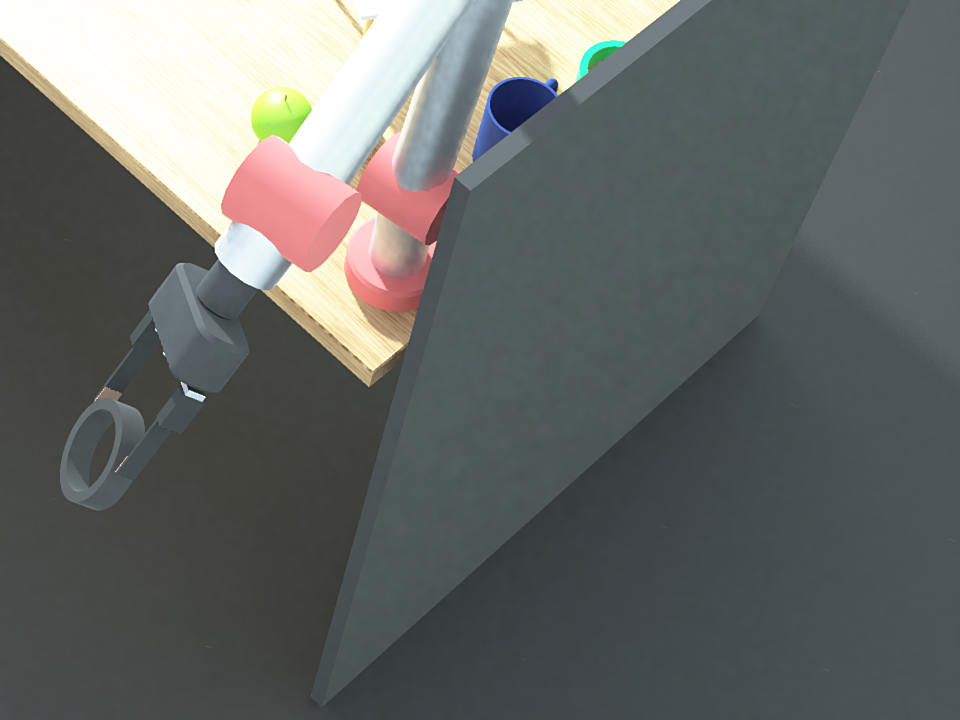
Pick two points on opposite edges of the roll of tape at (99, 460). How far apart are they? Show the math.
Actual span ≈ 9.4 cm
Edges: (84, 505), (119, 402)
Span in pixels = √((119 - 84)² + (505 - 402)²) = 109 px
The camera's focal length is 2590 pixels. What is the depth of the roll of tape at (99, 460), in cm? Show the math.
Depth = focal length × actual span / span in pixels = 2590 × 9.4 / 109 = 223.4 cm
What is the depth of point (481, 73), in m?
2.46
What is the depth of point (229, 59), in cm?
286.4
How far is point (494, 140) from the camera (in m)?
2.78
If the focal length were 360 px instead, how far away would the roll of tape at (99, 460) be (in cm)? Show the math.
Depth = focal length × actual span / span in pixels = 360 × 9.4 / 109 = 31.0 cm
